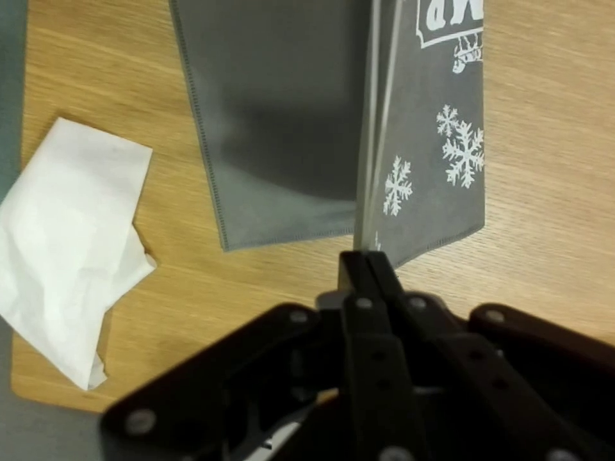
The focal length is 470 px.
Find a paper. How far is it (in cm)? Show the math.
Pixel: (57, 261)
Edges: (4, 200), (138, 282)
Span in pixels = sqrt((138 - 4)^2 + (282 - 200)^2) = 157 px
Real span: about 10.4 cm
Distance from the camera = focal length * real span / span in pixels = 470 * 10.4 / 157 = 31.1 cm
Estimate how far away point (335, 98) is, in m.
0.280
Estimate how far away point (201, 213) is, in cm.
31.6
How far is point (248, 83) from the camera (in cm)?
27.8
